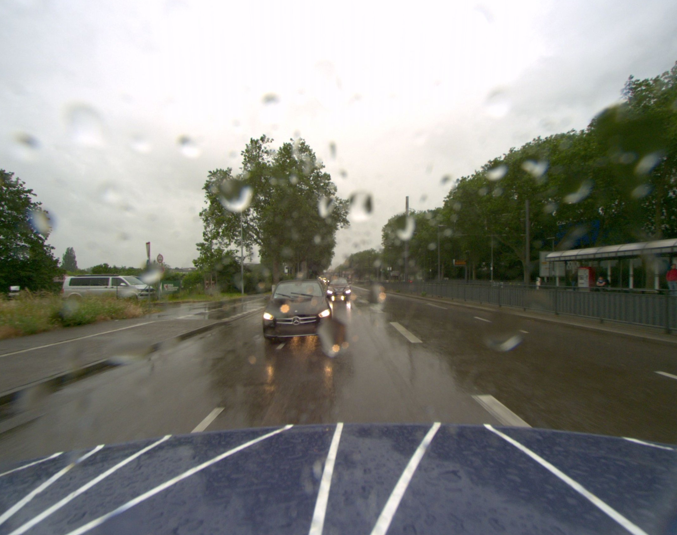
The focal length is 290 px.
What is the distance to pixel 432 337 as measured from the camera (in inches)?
304

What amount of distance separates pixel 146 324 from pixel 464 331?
10.8m

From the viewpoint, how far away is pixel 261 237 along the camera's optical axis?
35.6m

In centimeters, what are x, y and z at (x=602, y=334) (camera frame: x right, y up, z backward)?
(646, -165, -691)

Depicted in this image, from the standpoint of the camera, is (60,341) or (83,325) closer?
(60,341)

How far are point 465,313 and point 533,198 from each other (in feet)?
91.2

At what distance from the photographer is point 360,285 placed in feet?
187

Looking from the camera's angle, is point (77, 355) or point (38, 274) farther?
point (38, 274)

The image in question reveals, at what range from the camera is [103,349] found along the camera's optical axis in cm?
681

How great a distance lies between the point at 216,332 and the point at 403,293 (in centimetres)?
1840

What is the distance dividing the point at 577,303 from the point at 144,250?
16.5 m

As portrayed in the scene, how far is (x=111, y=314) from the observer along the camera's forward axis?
1041cm

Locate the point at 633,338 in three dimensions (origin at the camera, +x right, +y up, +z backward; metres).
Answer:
(6.65, -1.61, -6.34)

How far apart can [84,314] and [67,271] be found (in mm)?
40956

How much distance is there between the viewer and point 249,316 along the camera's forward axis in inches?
526

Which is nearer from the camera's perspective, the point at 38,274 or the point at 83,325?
the point at 83,325

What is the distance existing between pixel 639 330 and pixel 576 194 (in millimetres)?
25750

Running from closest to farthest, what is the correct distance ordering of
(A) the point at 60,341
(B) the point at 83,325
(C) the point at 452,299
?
(A) the point at 60,341 < (B) the point at 83,325 < (C) the point at 452,299

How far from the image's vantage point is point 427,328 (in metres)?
9.05

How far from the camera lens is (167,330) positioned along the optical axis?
922 cm

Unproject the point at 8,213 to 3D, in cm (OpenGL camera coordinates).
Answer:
(-3649, 591, -3242)

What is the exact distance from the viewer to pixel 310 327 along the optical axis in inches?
266

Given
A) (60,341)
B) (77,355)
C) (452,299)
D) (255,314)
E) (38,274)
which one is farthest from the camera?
(38,274)
